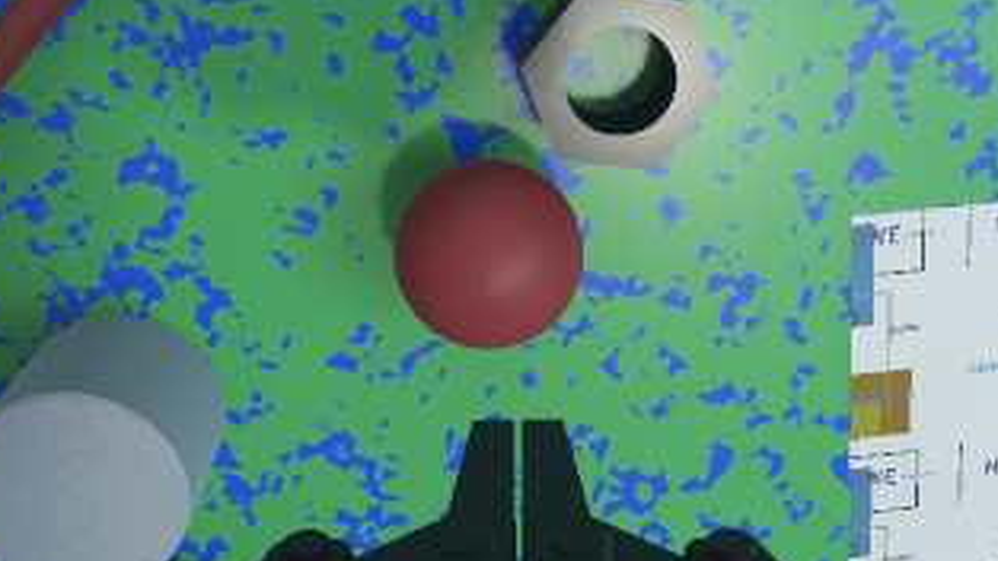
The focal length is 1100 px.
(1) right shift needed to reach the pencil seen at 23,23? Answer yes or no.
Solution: no
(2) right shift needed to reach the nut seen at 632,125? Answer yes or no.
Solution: yes
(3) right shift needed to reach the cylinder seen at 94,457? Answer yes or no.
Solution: no
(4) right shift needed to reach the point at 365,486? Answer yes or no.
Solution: no
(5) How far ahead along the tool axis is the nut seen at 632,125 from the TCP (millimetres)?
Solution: ~116 mm
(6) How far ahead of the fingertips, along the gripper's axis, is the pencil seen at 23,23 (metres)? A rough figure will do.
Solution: ~0.11 m
